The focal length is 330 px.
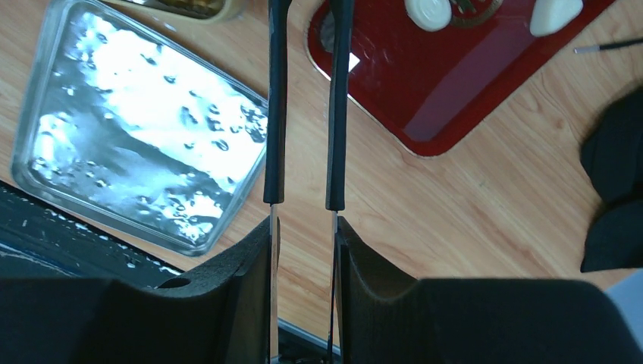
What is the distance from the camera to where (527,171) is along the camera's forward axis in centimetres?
33.1

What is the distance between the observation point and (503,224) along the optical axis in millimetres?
361

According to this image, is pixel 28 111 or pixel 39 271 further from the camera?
pixel 39 271

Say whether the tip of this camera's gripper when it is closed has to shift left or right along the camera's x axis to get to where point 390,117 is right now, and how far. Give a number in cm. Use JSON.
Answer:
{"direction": "right", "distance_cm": 7.0}

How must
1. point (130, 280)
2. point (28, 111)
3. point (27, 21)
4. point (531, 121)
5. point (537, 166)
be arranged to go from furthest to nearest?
1. point (130, 280)
2. point (537, 166)
3. point (531, 121)
4. point (28, 111)
5. point (27, 21)

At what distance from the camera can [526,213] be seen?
35.6 cm

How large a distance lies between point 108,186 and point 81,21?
0.141 metres

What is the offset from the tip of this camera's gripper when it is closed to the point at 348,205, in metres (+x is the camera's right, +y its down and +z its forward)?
(0.036, 0.006, 0.186)

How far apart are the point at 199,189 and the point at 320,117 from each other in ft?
0.440

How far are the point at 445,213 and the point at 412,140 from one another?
100 millimetres

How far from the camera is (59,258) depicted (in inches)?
13.43

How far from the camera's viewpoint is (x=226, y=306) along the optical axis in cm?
6.4

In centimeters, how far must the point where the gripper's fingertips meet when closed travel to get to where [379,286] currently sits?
8.0

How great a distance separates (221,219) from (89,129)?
139 millimetres

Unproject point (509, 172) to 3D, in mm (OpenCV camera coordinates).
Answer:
(194, -8, 330)

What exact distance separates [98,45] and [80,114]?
6.2cm

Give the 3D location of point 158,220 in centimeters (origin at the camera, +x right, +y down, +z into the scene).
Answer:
(-16.0, 4.0, 32.5)

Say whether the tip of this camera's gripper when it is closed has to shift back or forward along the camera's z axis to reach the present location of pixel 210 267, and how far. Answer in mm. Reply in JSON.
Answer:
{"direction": "back", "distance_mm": 62}

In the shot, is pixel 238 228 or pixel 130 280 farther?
pixel 130 280

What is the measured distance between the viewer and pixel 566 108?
0.989 feet

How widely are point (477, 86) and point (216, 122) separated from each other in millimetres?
230

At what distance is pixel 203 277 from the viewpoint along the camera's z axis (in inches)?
3.05

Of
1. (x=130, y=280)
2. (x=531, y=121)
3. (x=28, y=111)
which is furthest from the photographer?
(x=130, y=280)

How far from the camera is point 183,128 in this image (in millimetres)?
283

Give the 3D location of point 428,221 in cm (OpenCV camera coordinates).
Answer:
(11.8, 4.4, 35.2)

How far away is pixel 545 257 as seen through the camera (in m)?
0.390

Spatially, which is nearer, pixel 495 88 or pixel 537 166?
pixel 495 88
